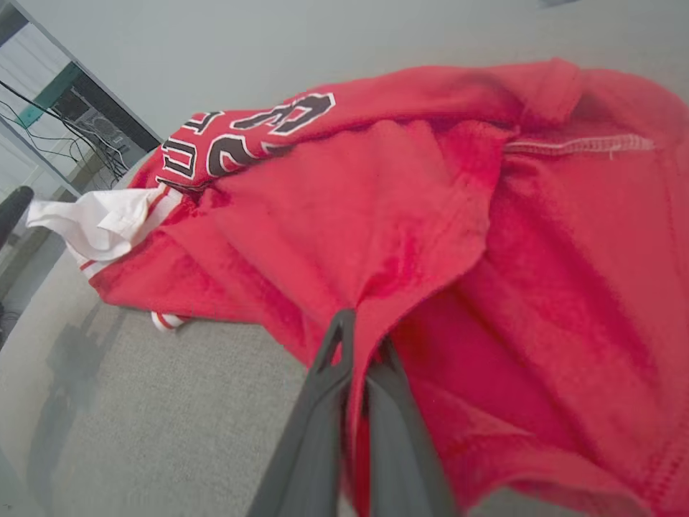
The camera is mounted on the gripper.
The image puts the spot at pixel [333, 261] at a depth of 14.0 cm.
The camera is separated from the spot at pixel [652, 478] by 8.8 cm.
Looking through the camera, the spot at pixel [230, 147] is about 23.6 cm away.
